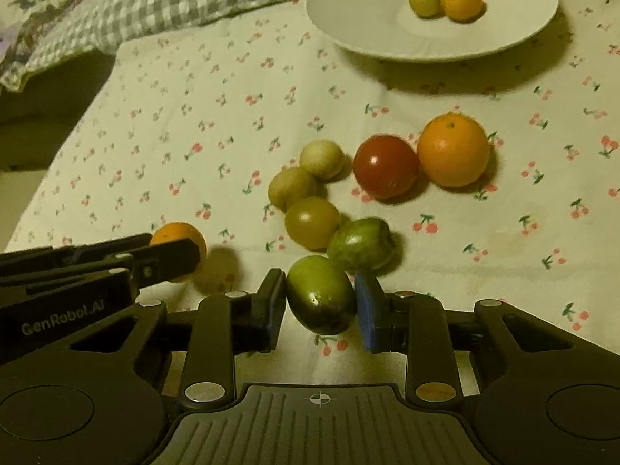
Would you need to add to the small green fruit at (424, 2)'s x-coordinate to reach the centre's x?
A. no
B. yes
A
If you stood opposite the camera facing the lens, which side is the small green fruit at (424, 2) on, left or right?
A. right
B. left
B
